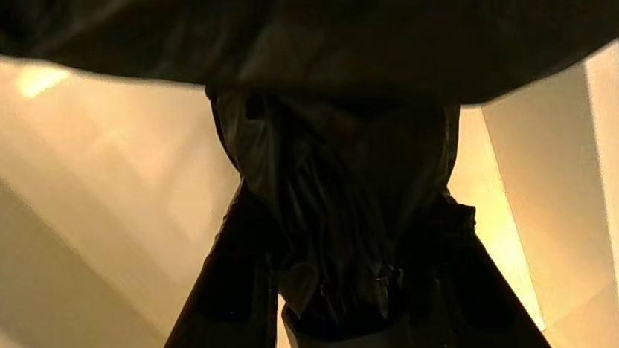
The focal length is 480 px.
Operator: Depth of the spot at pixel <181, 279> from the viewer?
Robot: Roughly 20.6 centimeters
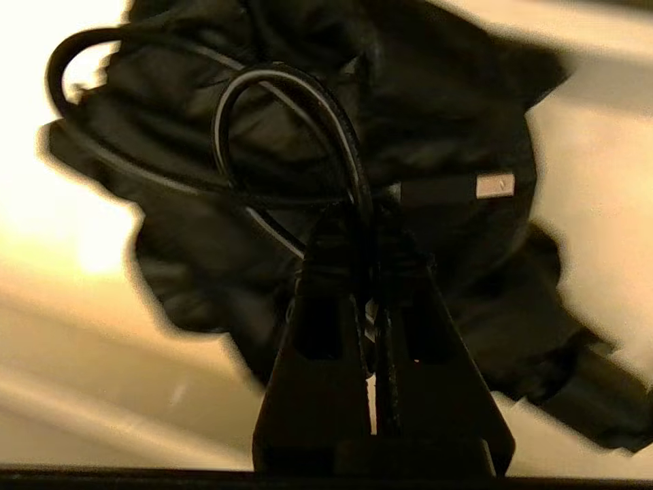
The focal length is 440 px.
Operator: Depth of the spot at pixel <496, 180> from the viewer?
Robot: Roughly 14.6 centimeters
